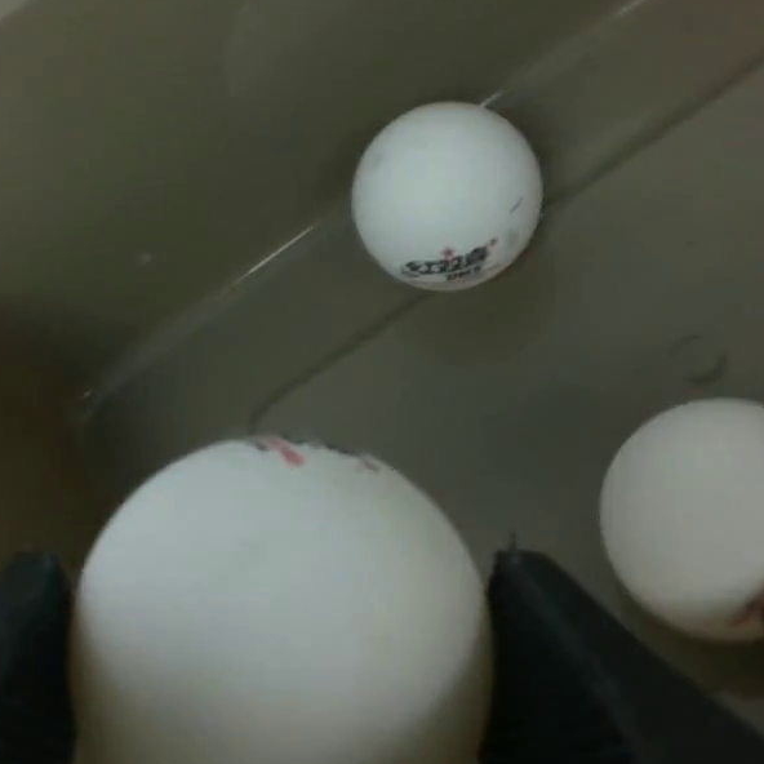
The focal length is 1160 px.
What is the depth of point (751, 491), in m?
0.189
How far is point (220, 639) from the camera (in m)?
0.098
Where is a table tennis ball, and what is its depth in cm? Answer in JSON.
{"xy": [280, 626], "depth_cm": 9.8}
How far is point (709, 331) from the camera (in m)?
0.232
